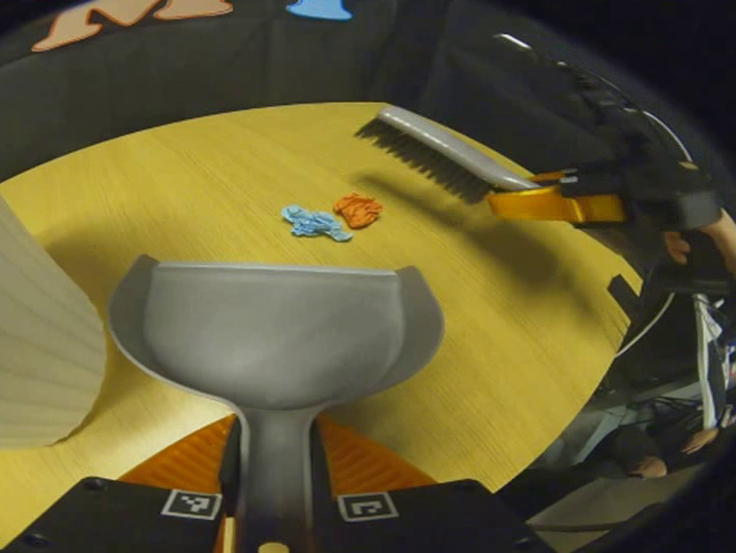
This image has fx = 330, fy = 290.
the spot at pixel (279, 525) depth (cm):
7.7
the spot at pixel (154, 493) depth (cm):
5.2
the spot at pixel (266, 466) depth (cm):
9.8
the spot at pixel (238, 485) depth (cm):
8.4
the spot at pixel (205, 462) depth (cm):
7.9
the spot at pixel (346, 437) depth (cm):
11.3
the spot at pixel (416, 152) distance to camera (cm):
31.8
